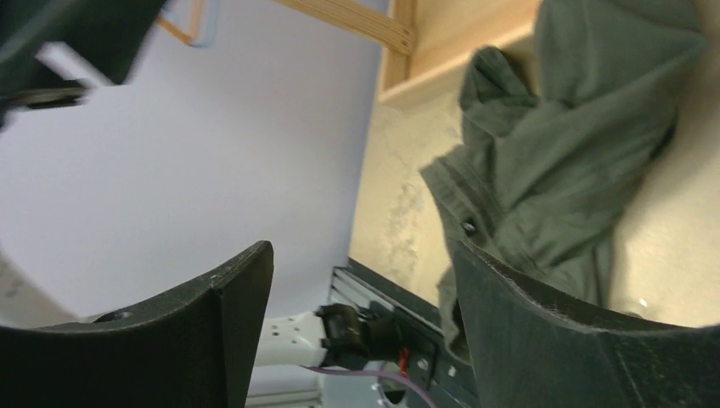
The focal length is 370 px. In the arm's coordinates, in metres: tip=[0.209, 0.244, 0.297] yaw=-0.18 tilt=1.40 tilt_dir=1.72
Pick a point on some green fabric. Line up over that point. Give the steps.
Green fabric: at (536, 183)
Where the gripper would land: (699, 284)
Error right in the picture ≈ -0.074 m
Error up in the picture ≈ 0.095 m
Picture right, in the arm's axes = (cos(yaw), sin(yaw)) = (cos(-0.18), sin(-0.18)) = (0.984, -0.179)
Picture up, in the arm's axes = (-sin(yaw), cos(yaw)) = (0.179, 0.984)
Move = error right · picture right + error up · picture up = -0.074 · (0.984, -0.179) + 0.095 · (0.179, 0.984) = (-0.056, 0.107) m
Target = tip + move = (0.209, 0.244) + (-0.056, 0.107) = (0.153, 0.351) m
Length of the move = √((-0.056)² + 0.107²) = 0.121 m
Already lined up (within 0.02 m)? 0.121 ≥ 0.02, so no
